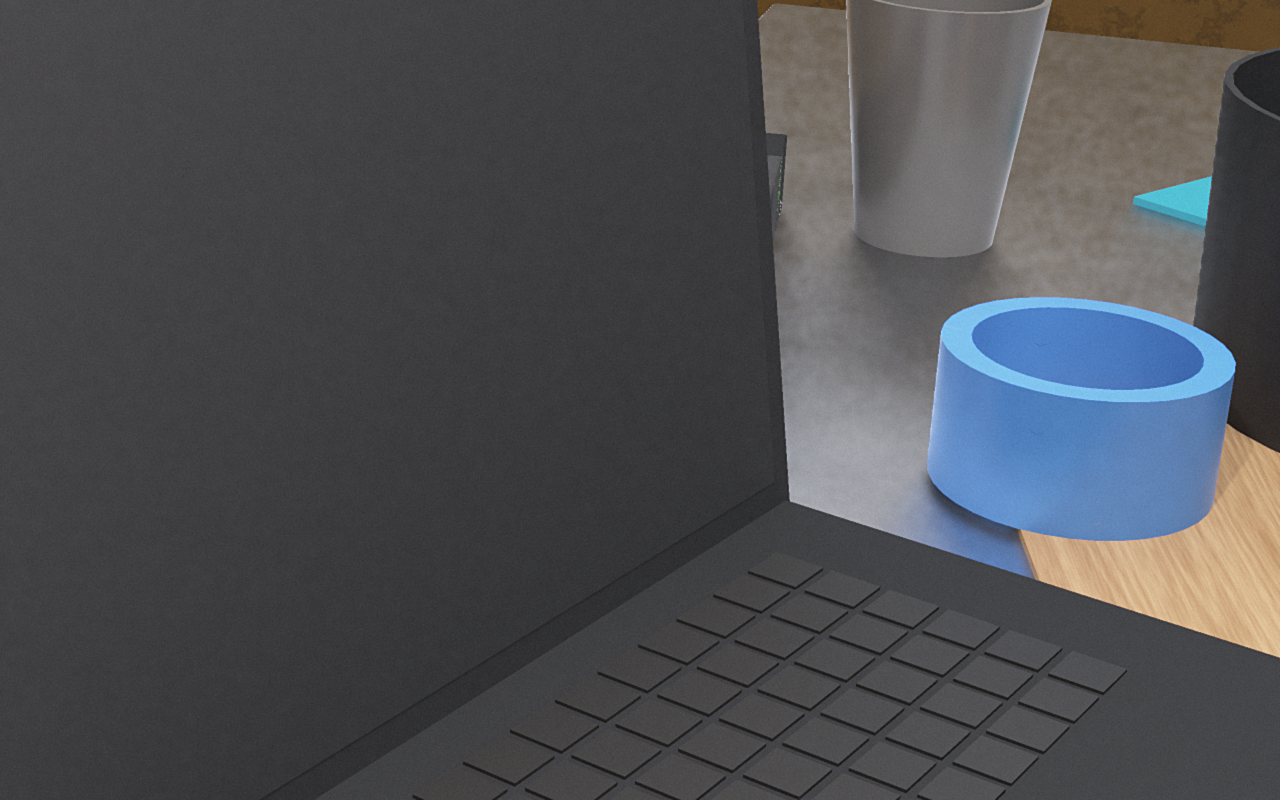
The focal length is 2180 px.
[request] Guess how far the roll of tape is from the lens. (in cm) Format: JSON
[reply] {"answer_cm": 68.4}
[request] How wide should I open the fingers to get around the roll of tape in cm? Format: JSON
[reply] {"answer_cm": 9.3}
